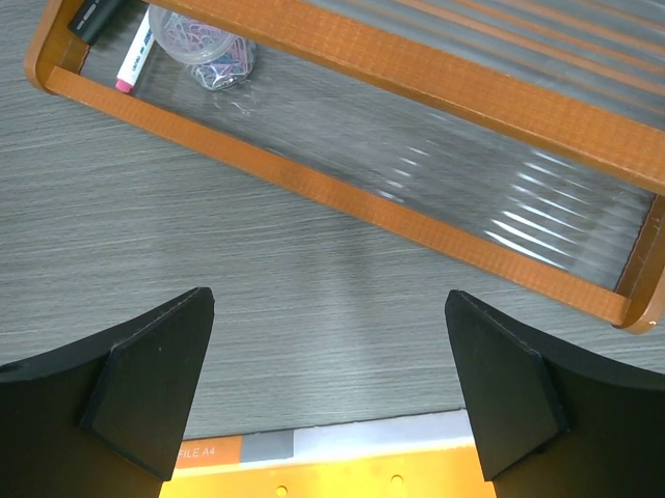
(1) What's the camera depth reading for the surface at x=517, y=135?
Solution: 0.158 metres.
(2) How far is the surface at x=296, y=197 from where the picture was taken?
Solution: 0.321 metres.
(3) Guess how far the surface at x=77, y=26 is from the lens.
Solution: 0.311 metres.
